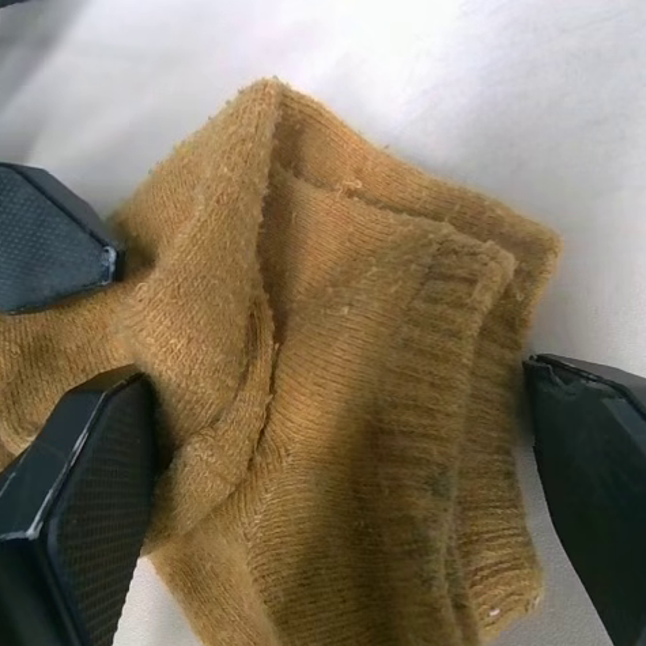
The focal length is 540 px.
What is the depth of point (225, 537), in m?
0.086
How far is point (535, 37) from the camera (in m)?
0.120
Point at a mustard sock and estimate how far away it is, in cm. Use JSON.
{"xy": [317, 396], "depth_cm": 8.5}
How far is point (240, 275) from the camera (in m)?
0.089
